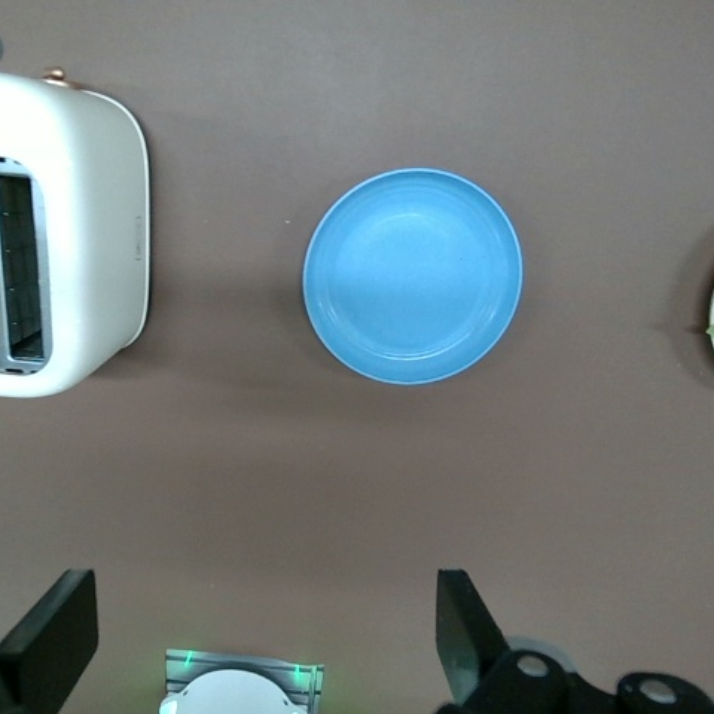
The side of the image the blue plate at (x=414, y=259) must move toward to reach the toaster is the left.
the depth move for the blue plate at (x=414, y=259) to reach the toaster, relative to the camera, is closer
